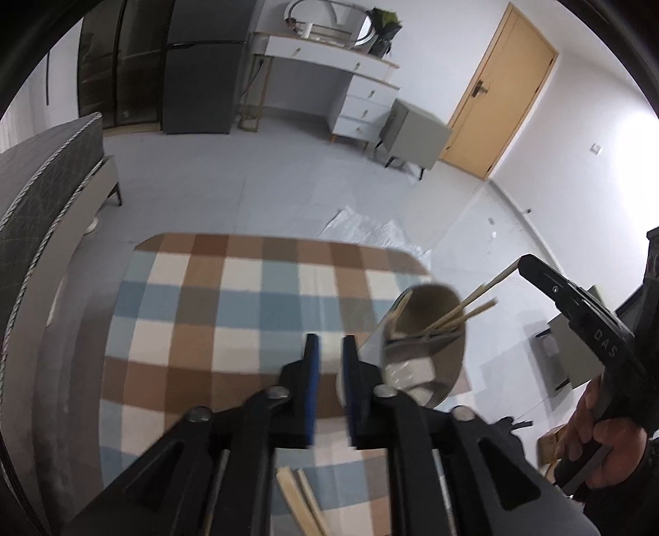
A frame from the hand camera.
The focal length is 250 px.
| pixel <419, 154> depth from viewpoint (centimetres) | 152 |
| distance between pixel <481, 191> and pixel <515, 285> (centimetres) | 136 |
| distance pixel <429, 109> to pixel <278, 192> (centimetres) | 176 |
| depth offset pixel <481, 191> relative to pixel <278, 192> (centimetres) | 107 |
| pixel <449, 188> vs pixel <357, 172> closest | pixel <357, 172> |
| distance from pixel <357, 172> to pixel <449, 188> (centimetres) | 91 |
